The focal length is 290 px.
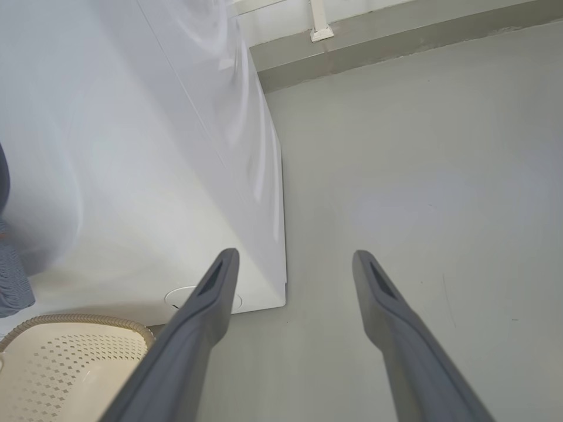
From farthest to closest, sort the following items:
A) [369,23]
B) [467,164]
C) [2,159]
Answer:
[369,23]
[467,164]
[2,159]

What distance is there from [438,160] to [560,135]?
21.8 cm

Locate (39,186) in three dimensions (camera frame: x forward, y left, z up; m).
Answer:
(0.258, 0.224, 0.022)

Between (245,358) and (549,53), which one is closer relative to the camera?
(245,358)

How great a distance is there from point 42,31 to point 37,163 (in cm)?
13.0

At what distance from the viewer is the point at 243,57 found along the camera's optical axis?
0.463m

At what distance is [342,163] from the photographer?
0.606 metres

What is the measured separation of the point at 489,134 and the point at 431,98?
0.172 m

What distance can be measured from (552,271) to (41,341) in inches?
28.98

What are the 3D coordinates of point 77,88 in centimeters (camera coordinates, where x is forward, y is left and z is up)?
(17.4, 12.8, 7.7)

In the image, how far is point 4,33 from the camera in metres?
0.149

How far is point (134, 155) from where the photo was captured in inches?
8.40

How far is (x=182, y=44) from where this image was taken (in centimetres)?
23.3

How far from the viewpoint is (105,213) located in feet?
0.851

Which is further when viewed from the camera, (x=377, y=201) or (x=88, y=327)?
(x=377, y=201)

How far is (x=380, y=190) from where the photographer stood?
53.4 cm

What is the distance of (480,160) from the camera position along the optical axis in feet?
1.670

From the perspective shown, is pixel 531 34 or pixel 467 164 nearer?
pixel 467 164

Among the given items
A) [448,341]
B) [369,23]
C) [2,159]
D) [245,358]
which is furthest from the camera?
[369,23]

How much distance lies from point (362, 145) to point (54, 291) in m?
0.597

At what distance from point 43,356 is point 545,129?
95.1 cm

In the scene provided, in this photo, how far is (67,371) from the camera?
0.453 metres

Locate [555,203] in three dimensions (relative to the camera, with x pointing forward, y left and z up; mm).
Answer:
(417, -425, 11)
